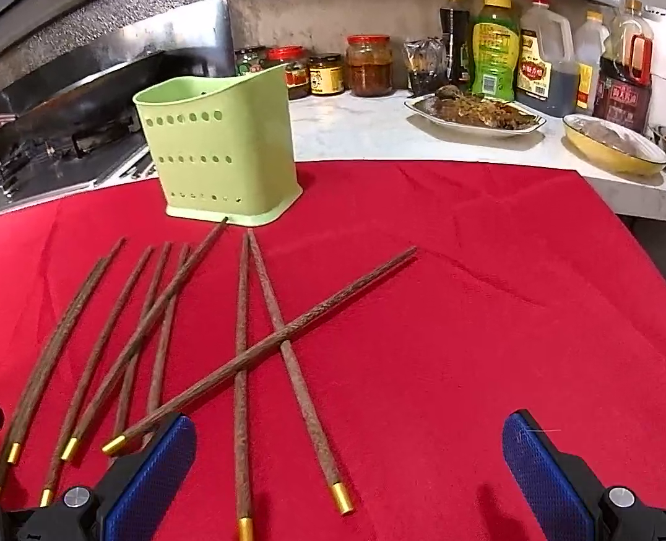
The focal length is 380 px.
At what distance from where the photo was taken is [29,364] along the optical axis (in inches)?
9.21

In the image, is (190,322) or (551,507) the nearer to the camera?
(551,507)

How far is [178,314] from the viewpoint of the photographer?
0.266 m

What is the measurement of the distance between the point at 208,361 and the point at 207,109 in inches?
7.92

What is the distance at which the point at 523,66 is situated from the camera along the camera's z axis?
25.55 inches

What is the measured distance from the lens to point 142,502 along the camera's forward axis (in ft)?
0.228

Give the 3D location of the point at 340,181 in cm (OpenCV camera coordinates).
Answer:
(0.8, -9.5, 40.2)

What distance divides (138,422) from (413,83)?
73.6cm

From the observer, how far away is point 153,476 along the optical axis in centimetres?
7.7

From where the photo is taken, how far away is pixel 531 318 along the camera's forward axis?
23.4 centimetres

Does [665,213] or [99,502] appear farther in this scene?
[665,213]

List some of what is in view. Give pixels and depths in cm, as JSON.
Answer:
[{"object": "green perforated utensil holder", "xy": [221, 147], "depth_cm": 30.7}, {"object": "red tablecloth", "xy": [499, 320], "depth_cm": 23.5}]

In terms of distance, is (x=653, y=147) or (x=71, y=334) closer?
(x=71, y=334)

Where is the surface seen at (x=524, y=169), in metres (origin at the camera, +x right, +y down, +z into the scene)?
(0.228, -0.127, 0.409)

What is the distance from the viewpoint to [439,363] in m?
0.214

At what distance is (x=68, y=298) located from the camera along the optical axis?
0.295 metres

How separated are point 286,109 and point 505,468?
326 millimetres

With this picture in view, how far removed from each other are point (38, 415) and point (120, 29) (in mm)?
912
